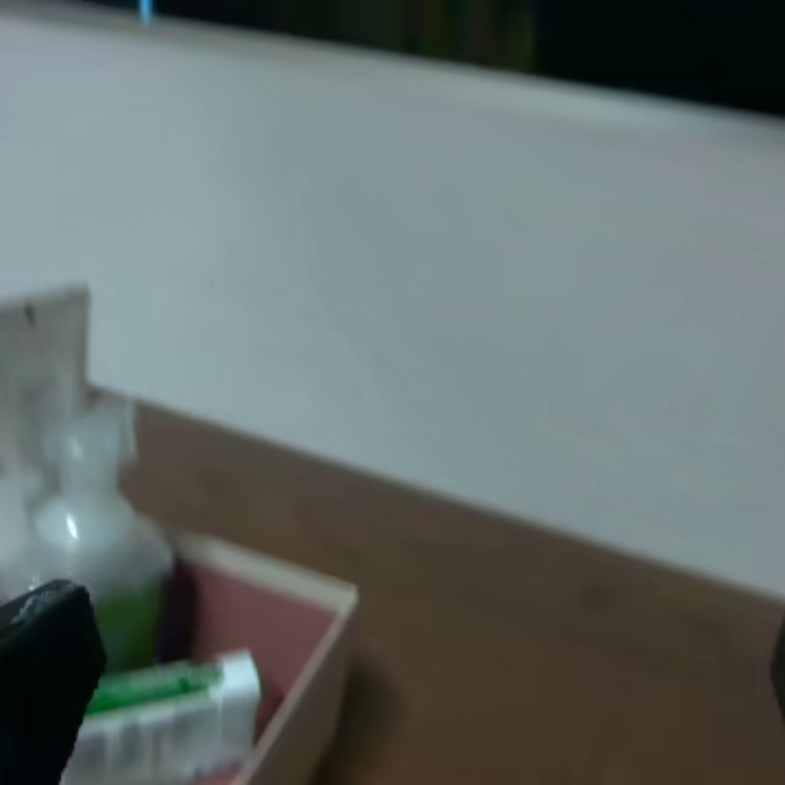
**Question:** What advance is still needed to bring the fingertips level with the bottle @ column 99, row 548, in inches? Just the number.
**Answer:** 6.8

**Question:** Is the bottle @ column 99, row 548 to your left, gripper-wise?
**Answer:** Yes.

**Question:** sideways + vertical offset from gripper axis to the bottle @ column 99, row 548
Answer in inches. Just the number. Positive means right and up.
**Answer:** [-5.5, -4.5]

